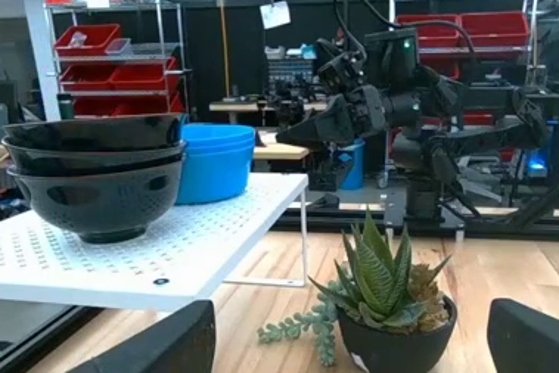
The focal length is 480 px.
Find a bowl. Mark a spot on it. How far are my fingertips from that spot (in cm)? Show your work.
Where the fingertips would meet: pixel (358, 325), depth ≈ 11.0 cm
Bowl: pixel (105, 207), depth ≈ 30.6 cm
Forward = object depth − fingertip depth = 30.6 − 11.0 = 19.6 cm
Right of the fingertips ≈ -14.4 cm
Down from the fingertips ≈ -4.2 cm
Straight-line distance = √(forward² + right² + down²) = √(19.6² + (-14.4)² + (-4.2)²) = 24.7 cm
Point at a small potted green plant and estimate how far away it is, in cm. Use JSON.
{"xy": [393, 311], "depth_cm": 37.8}
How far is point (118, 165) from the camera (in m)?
0.294
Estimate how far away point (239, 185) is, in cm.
47.1
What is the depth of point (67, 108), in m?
4.304
